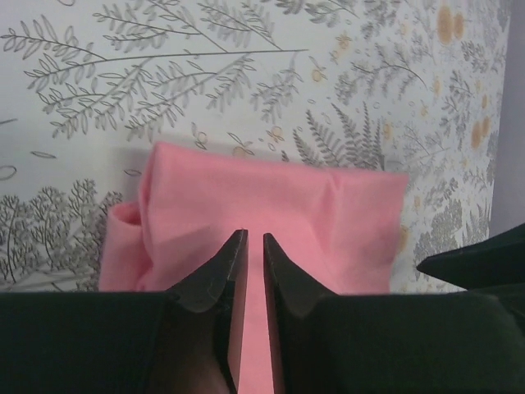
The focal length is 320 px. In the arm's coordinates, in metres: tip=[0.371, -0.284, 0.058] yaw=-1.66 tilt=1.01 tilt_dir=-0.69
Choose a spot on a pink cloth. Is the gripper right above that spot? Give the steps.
Pink cloth: pixel (332, 217)
Where the gripper would land: (218, 229)
Offset right in the image ~ 0.095 m
Offset up in the image ~ -0.004 m
Image right, in the arm's axes = (cos(yaw), sin(yaw)) = (cos(-1.66), sin(-1.66)) = (-0.089, -0.996)
Image up, in the arm's axes = (-sin(yaw), cos(yaw)) = (0.996, -0.089)
Move = offset right * image right + offset up * image up = 0.095 * (-0.089, -0.996) + (-0.004) * (0.996, -0.089) = (-0.012, -0.094) m
Target = tip + move = (0.371, -0.284) + (-0.012, -0.094) = (0.359, -0.378) m
Distance to move = sqrt((-0.012)**2 + (-0.094)**2) = 0.095 m
Lined up (within 0.02 m)? 0.095 >= 0.02, so no
